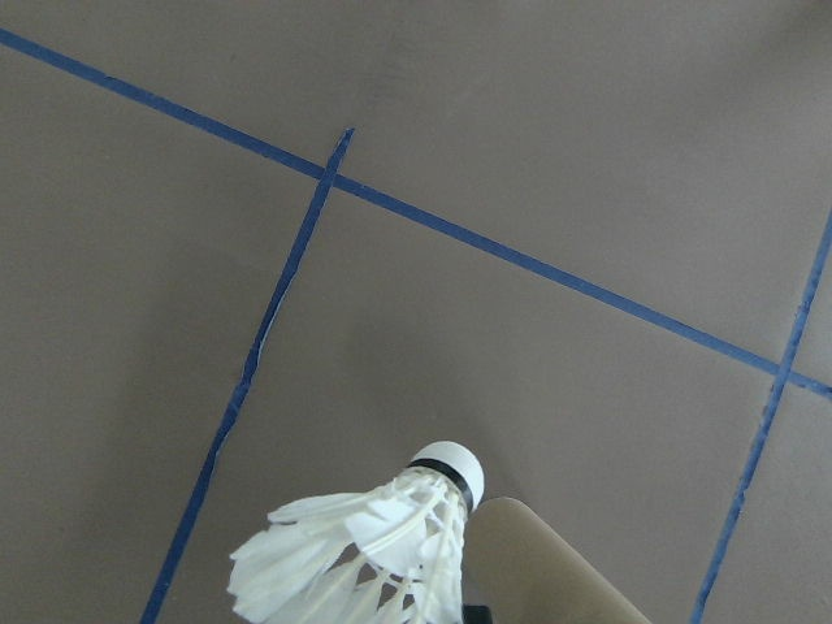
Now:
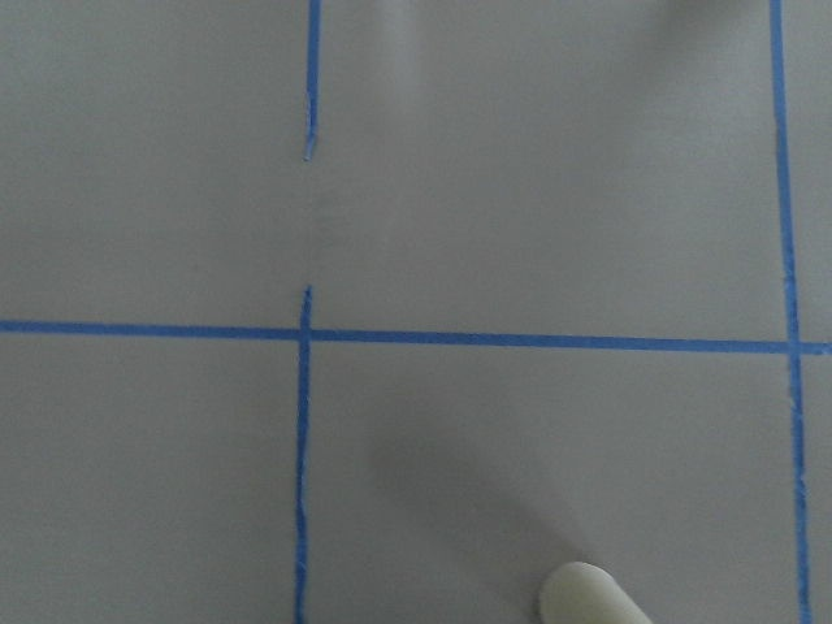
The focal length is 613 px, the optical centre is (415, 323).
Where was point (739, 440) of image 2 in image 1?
[703, 438]
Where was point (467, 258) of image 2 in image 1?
[521, 166]
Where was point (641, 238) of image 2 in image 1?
[691, 215]
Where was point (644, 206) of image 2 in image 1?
[705, 185]
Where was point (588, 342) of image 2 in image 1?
[604, 294]
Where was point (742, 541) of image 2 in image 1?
[669, 531]
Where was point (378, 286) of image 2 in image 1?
[423, 158]
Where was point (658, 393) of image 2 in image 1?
[649, 368]
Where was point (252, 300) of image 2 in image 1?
[286, 120]
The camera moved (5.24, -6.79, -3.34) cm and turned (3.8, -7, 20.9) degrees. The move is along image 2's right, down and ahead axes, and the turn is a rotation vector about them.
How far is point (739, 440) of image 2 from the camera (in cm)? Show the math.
In image 1: (703, 438)
Lens distortion: small
With the camera's turn undone = (703, 438) rotated by (-3.8, 7, -20.9) degrees = (835, 355)
Shift in x = 835 - 739 = 96 px
Pixels from centre = 835 - 415 = 420 px
Depth = (focal length * move right - pixels from centre * move ahead) / shift = (613 * 5.24 - 420 * (-3.34)) / 96 = (3212.12 - (-1402.8)) / 96 = 4614.92 / 96 = 48.1 cm
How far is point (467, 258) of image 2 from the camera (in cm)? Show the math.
In image 1: (521, 166)
Lens distortion: small
With the camera's turn undone = (521, 166) rotated by (-3.8, 7, -20.9) degrees = (539, 164)
Shift in y = 164 - 258 = -94 px
Pixels from centre = 164 - 323 = -159 px
Depth = (focal length * move down - pixels from centre * move ahead) / shift = (613 * (-6.79) - (-159) * (-3.34)) / (-94) = (-4162.27 - 531.06) / (-94) = -4693.33 / (-94) = 49.9 cm
